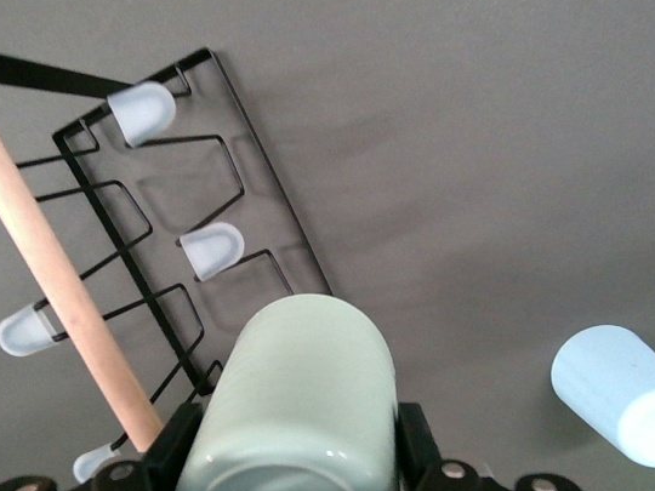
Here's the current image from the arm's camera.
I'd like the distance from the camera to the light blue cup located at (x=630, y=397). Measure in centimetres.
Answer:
Maybe 29.4 centimetres.
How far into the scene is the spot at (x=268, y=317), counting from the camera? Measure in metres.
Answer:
It's 0.185 metres away.
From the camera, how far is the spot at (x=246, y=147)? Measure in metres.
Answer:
Approximately 0.339 metres.
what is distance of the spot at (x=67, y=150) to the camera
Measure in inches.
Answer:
About 13.3 inches.
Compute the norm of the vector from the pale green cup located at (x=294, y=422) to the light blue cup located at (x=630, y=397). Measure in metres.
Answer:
Close to 0.274 metres.
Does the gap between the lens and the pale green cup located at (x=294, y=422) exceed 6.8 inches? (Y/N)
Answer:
N
